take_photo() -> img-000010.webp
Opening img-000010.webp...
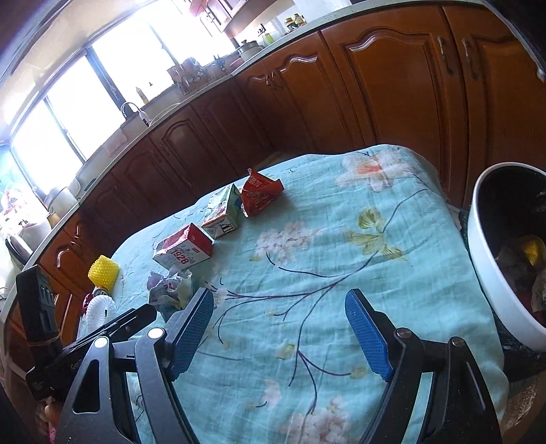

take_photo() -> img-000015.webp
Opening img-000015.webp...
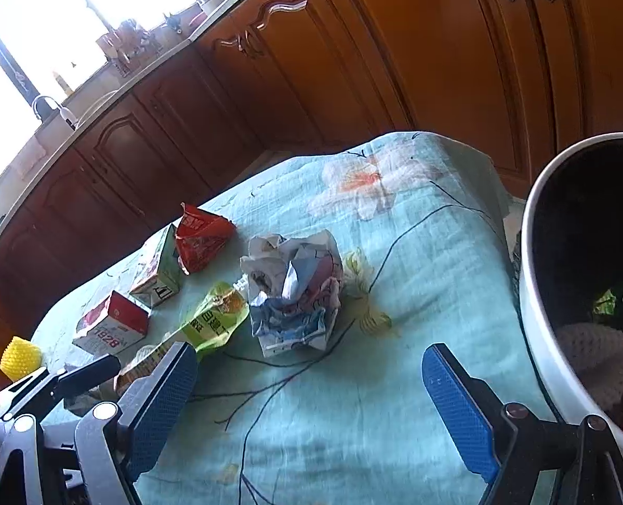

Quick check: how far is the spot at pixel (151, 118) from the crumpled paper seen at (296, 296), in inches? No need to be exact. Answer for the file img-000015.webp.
54 inches
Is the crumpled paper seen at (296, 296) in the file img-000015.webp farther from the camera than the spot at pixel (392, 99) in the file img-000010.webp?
No
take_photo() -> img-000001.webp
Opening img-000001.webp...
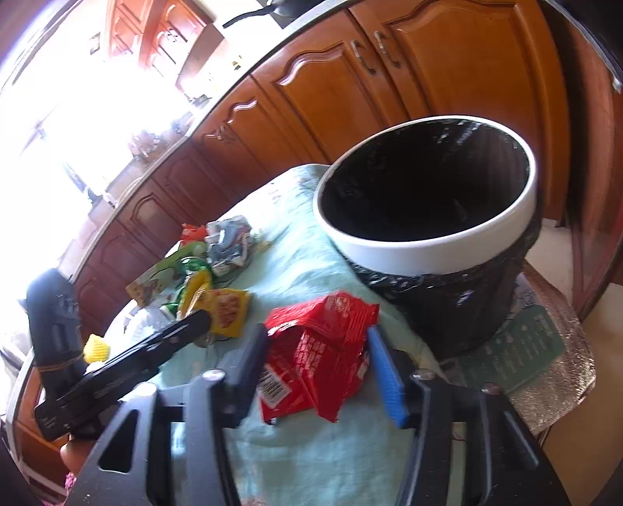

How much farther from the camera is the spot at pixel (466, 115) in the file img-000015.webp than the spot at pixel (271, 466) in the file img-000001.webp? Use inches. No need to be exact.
20 inches
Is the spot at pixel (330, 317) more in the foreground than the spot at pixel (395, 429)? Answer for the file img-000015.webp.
No
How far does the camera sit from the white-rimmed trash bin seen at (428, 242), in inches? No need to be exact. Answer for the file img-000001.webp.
5 inches
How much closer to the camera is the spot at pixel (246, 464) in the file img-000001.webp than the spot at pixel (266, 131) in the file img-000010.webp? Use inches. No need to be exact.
51 inches
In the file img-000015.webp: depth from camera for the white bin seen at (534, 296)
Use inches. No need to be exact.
4 inches
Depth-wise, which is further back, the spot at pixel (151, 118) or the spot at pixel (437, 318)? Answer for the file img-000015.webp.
The spot at pixel (151, 118)
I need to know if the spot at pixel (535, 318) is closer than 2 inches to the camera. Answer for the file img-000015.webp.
No
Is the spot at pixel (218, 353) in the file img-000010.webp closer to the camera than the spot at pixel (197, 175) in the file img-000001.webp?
Yes
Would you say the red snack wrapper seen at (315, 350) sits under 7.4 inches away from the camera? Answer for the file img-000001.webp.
Yes
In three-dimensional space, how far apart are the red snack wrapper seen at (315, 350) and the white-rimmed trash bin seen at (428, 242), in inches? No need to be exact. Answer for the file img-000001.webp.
3 inches
